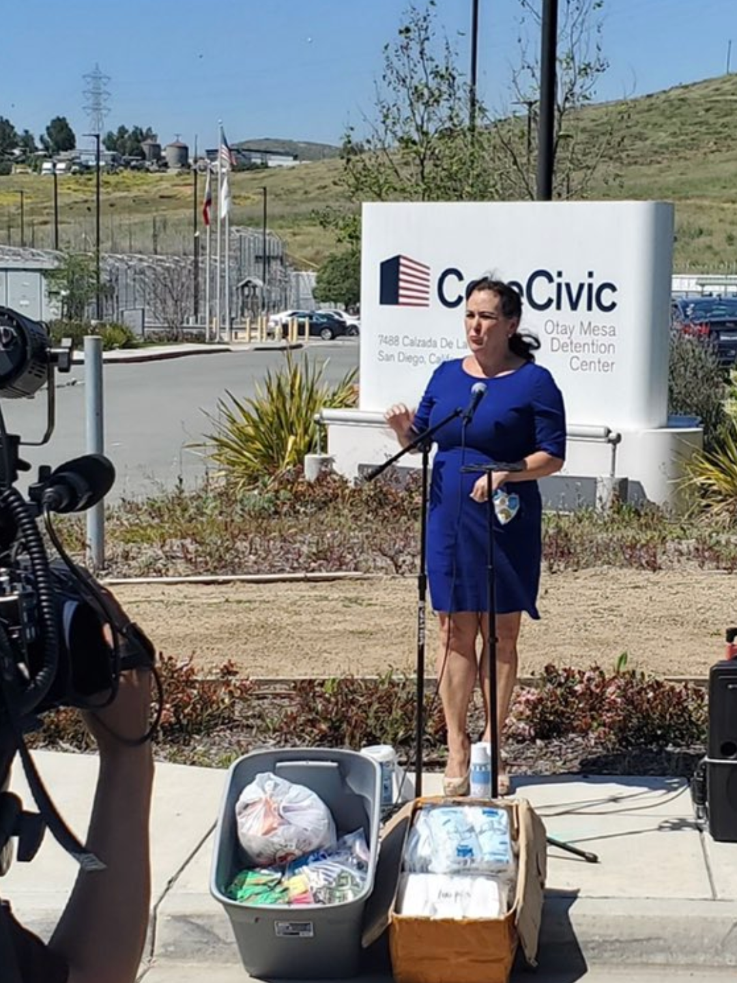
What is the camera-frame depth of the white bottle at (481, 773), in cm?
544.1
